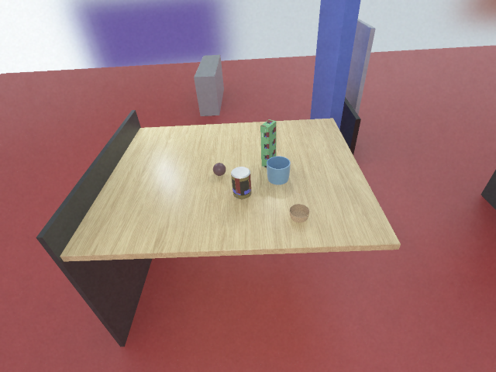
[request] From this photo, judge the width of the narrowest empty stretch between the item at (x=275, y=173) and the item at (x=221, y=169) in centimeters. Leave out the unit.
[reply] 18
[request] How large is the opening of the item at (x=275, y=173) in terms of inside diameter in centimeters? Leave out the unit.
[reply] 9
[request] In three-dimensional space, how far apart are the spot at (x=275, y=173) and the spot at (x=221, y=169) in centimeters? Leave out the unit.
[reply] 24
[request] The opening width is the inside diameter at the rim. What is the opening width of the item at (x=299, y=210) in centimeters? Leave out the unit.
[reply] 7
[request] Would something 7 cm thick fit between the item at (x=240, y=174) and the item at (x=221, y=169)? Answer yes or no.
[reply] yes
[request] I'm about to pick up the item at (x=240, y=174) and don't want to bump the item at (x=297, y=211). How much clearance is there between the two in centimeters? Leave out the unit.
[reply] 18
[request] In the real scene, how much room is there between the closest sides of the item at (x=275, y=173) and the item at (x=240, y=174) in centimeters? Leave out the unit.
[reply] 9
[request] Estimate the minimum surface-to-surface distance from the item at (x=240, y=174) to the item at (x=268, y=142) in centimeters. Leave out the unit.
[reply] 17
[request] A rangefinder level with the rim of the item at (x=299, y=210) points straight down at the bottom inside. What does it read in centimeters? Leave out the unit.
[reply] 3
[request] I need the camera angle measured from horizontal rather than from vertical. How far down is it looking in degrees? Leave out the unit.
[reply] 39
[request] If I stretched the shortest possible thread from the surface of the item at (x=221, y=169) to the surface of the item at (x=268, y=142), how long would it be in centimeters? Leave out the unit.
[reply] 16
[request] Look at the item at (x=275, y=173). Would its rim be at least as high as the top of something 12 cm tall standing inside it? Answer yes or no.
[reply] no
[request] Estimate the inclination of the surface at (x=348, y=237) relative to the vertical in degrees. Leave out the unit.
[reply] 90
